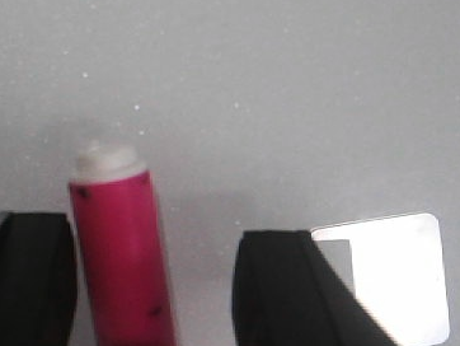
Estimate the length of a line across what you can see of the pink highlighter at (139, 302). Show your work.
Real size ≈ 1.4 cm
Edges: (92, 311), (171, 297)
Apparent size = √((171 - 92)² + (311 - 297)²) = 80 px
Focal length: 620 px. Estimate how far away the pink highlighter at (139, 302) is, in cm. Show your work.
Distance from the camera = focal length × real size / apparent size = 620 × 1.4 / 80 = 10.8 cm
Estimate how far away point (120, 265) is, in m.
0.109
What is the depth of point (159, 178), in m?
0.126
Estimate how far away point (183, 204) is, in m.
0.127
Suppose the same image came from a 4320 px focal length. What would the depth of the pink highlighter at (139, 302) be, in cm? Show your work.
Distance from the camera = focal length × real size / apparent size = 4320 × 1.4 / 80 = 75.6 cm
